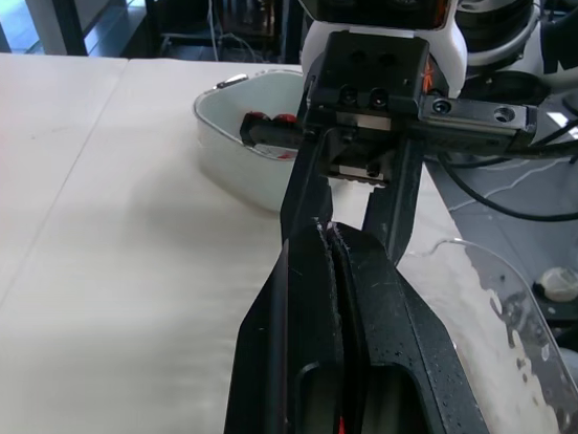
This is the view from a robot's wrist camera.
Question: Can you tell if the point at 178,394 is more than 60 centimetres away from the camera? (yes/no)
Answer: No

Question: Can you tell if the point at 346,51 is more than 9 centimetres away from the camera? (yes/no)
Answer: Yes

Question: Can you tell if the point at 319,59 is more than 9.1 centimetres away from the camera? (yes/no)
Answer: Yes

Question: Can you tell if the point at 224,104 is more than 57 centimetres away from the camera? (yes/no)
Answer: No

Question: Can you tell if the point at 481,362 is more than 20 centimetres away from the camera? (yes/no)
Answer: Yes

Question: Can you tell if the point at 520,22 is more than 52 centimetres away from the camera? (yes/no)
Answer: No

